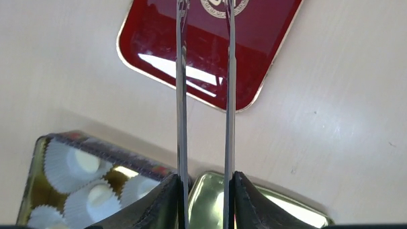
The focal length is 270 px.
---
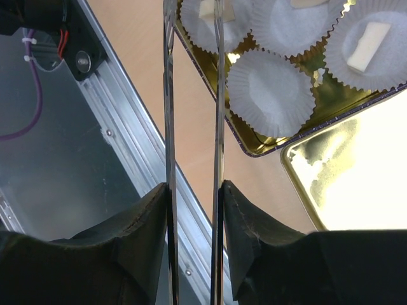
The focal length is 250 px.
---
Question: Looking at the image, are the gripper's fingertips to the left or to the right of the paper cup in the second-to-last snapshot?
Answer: Right

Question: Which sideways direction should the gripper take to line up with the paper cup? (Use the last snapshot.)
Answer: Right

